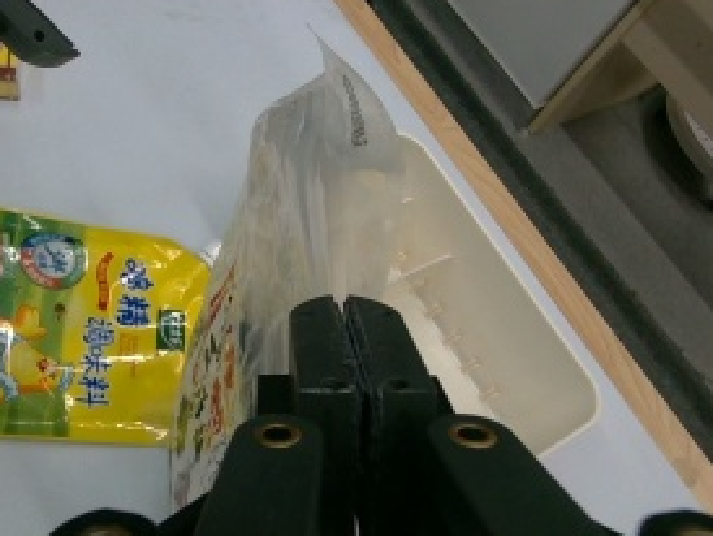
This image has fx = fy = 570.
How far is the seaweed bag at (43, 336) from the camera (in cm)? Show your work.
Real span ≈ 14.2 cm
Endpoints: (26, 437), (64, 221)
Span in pixels = √((64 − 26)² + (437 − 221)²) = 219 px
Depth = focal length × real span ÷ span in pixels = 570 × 14.2 ÷ 219 = 37.0 cm
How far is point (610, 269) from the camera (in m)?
1.422
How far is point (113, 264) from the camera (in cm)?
38.0
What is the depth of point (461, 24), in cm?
158.6
